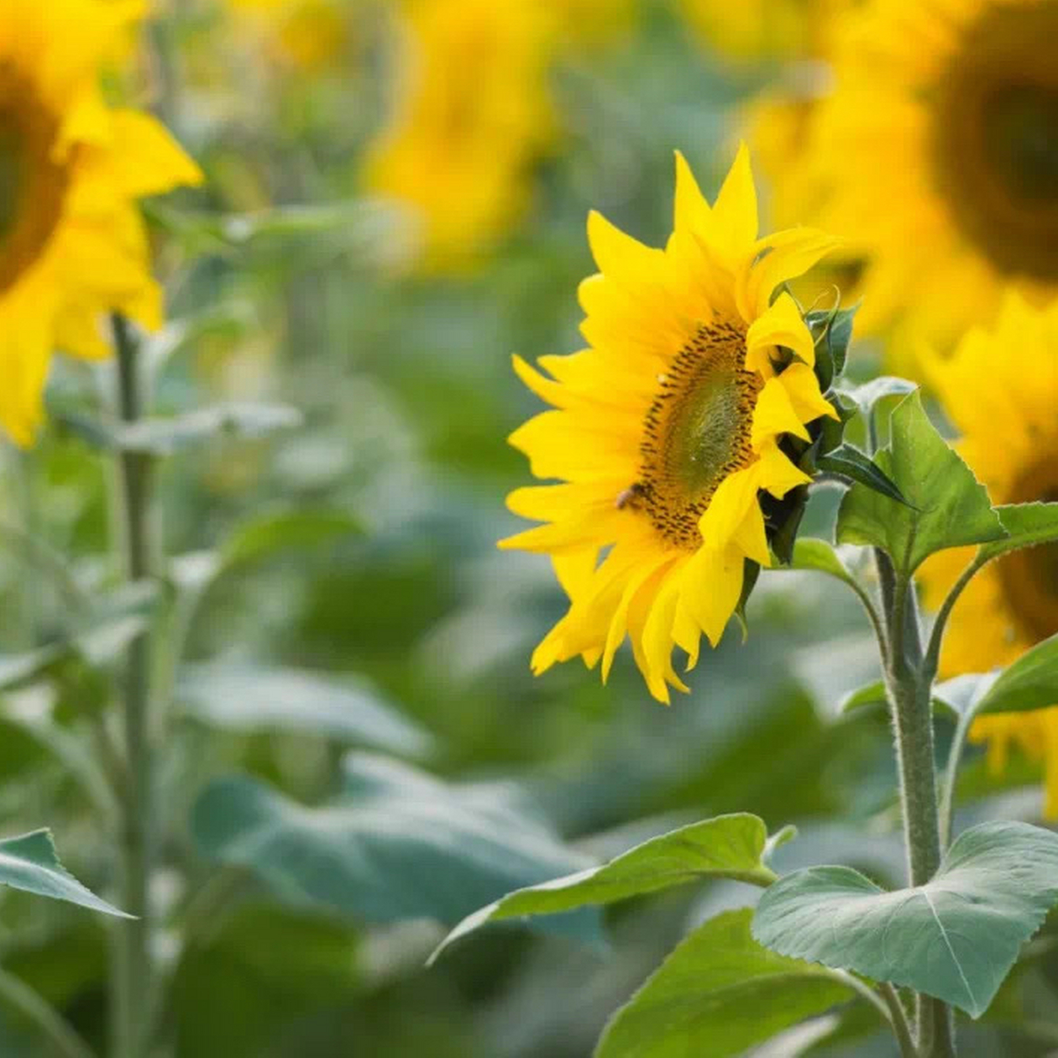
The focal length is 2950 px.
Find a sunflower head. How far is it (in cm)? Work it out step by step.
Pixel: (667, 427)
Edges: (604, 674), (741, 151)
Span in pixels = √((741 - 604)² + (674 - 151)²) = 541 px
Physical span ≈ 17.0 cm
Depth = focal length · physical span / span in pixels = 2950 · 17.0 / 541 = 92.7 cm
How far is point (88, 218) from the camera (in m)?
1.12
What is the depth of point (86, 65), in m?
1.14
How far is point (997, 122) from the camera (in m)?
1.31
